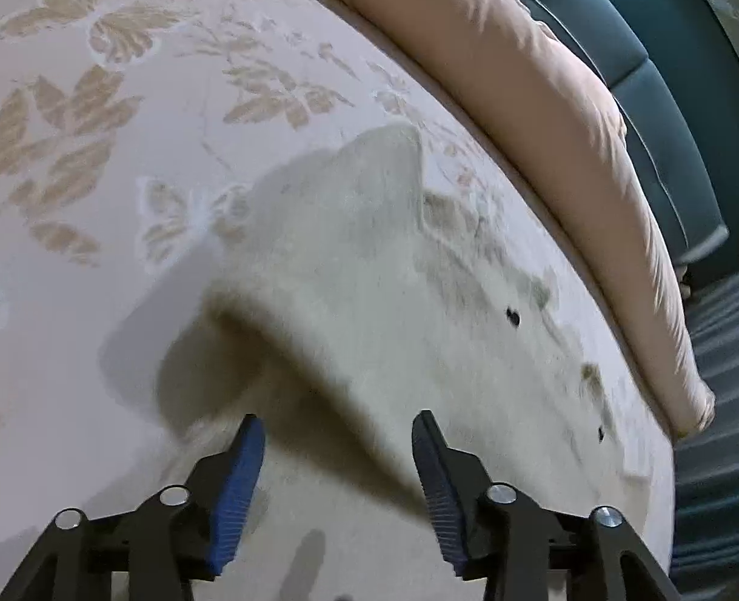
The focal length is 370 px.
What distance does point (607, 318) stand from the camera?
1.944 feet

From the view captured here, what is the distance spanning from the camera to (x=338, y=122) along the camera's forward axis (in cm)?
27.7

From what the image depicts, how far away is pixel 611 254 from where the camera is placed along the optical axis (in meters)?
0.567

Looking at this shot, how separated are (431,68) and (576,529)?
1.917 ft

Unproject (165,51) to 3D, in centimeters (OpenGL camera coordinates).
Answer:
(-13.8, 18.0, -19.2)

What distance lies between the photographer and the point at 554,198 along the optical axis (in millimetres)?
554

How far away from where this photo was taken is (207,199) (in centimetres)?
17.3

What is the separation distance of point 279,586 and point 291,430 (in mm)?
72

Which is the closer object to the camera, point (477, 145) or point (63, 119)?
point (63, 119)

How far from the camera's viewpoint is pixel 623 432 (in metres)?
0.475

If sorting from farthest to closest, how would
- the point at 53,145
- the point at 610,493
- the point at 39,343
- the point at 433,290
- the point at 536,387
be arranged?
the point at 610,493 > the point at 536,387 > the point at 433,290 > the point at 53,145 > the point at 39,343

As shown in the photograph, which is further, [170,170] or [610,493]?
[610,493]

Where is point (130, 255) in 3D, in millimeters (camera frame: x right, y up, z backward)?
(-102, 21, -137)

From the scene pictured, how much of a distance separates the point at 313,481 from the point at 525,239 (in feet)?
1.268

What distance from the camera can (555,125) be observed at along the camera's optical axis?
0.475m

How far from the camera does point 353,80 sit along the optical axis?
1.078 feet

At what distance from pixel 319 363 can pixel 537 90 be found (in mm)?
532
